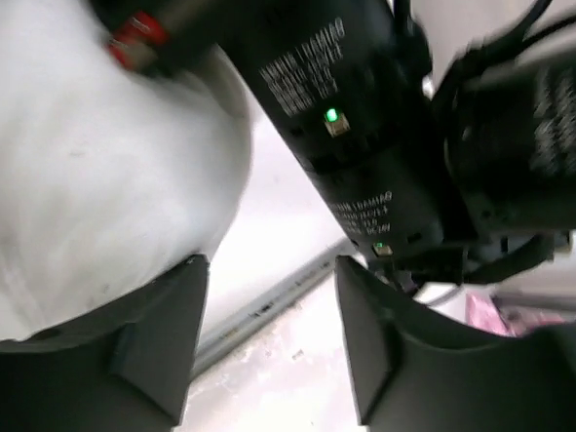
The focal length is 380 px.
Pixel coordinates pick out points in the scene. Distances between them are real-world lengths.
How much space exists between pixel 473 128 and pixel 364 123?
3.2 centimetres

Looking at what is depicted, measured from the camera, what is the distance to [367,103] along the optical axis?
11.8cm

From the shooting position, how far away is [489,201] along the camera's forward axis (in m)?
0.114

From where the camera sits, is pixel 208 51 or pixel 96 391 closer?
pixel 96 391

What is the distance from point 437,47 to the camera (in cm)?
77.3

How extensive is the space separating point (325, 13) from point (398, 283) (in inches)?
4.94

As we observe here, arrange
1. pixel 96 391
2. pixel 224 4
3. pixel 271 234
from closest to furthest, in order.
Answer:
pixel 96 391
pixel 224 4
pixel 271 234

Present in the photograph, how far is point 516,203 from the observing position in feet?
0.358

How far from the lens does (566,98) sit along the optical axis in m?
0.096

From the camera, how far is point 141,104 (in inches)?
4.98

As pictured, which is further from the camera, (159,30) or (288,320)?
(288,320)

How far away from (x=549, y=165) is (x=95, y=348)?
11.5cm

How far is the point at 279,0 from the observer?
0.339 feet

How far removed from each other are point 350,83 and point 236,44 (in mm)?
37

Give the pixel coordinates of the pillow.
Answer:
(86, 176)

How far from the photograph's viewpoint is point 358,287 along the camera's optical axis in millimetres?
105

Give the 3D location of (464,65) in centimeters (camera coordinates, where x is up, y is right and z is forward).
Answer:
(4.7, 5.6, 11.9)

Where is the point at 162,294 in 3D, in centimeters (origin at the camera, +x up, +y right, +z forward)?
(-2.1, -3.3, 9.9)
